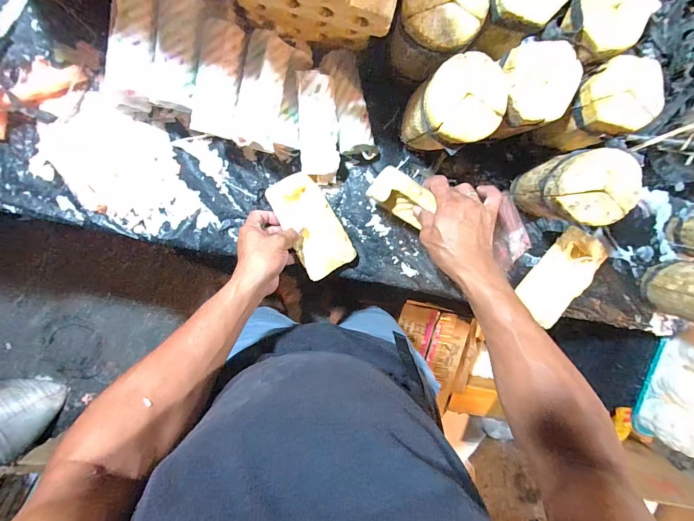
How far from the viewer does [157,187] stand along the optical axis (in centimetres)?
51.4

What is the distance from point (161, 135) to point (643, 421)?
1.009 metres

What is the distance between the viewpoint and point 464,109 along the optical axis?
37.1cm

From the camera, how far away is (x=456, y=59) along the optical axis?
35.4 cm

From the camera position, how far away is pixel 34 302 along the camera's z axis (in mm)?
1223

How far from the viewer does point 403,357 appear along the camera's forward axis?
48.0 cm

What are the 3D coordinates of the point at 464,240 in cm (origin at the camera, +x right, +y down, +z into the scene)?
(14.2, -2.4, 39.2)

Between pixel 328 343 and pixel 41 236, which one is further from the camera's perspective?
pixel 41 236

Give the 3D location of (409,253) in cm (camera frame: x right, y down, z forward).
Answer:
(10.5, -1.2, 54.7)

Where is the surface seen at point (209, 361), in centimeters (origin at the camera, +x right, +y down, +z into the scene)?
(-15.5, 11.4, 36.8)

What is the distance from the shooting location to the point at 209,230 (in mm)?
530

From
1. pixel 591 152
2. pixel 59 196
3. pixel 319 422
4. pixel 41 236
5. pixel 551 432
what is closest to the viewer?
pixel 319 422

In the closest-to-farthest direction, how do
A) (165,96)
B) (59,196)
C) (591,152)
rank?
1. (591,152)
2. (165,96)
3. (59,196)

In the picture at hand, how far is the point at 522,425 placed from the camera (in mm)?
356

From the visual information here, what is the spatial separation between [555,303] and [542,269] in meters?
0.062

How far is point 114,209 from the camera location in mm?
519

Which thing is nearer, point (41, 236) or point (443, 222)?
point (443, 222)

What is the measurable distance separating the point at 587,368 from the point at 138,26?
966 mm

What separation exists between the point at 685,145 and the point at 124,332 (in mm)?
1679

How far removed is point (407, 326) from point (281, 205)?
600mm

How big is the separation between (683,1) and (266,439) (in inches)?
31.35

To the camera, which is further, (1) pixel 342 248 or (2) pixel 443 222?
(1) pixel 342 248

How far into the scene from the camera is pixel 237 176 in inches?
20.51
